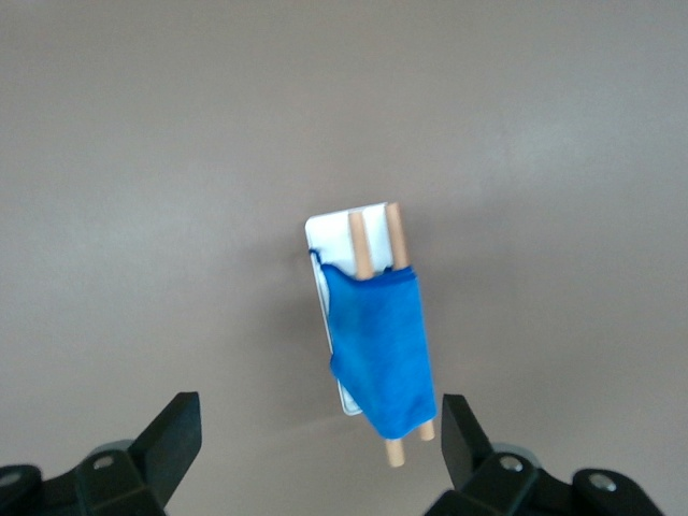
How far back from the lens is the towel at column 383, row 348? 376mm
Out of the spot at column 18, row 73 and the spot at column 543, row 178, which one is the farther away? The spot at column 543, row 178
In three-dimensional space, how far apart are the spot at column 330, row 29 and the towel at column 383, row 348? 367mm
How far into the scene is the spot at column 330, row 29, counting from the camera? 481mm
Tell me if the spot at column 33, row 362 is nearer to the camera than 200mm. No
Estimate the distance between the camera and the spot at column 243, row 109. 470mm
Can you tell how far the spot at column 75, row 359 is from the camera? 457mm
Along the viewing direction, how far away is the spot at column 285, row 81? 476mm
